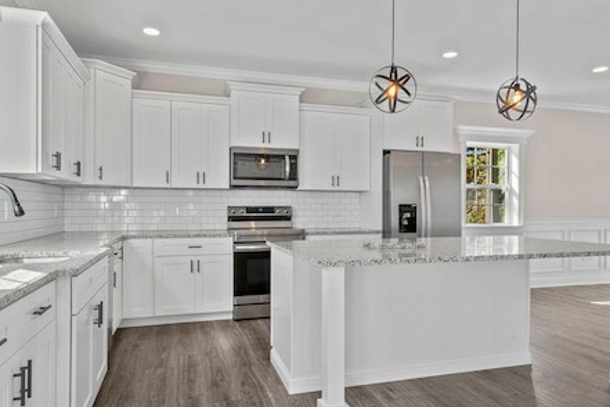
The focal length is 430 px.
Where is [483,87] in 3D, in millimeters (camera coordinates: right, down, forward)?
(2356, -1517, 5695)

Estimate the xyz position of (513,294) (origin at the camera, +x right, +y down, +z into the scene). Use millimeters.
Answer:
(1528, 666, 3092)

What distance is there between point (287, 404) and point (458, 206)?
3.55 m

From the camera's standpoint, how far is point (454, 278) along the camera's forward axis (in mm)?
2963

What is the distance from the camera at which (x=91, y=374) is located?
2.31 m

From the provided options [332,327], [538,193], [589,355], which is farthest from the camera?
[538,193]

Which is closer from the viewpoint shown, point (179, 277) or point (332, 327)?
point (332, 327)

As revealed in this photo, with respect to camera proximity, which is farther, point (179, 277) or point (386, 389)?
point (179, 277)

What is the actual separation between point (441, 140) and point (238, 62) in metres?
2.62

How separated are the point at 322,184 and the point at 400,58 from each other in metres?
1.60

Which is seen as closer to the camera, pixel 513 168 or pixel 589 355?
pixel 589 355

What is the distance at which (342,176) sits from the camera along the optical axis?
507 cm

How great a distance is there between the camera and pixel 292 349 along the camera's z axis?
265cm

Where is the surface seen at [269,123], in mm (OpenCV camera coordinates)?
(-397, -872, 4773)

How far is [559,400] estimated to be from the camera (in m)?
2.54

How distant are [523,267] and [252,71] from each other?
351 centimetres

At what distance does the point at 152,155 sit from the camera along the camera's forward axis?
4.49 meters

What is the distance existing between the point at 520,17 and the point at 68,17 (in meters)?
3.81

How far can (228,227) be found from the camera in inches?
195

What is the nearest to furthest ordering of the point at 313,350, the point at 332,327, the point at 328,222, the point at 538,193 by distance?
the point at 332,327
the point at 313,350
the point at 328,222
the point at 538,193

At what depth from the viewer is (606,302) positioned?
517 centimetres

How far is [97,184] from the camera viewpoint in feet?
13.3

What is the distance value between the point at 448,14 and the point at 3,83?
10.7ft
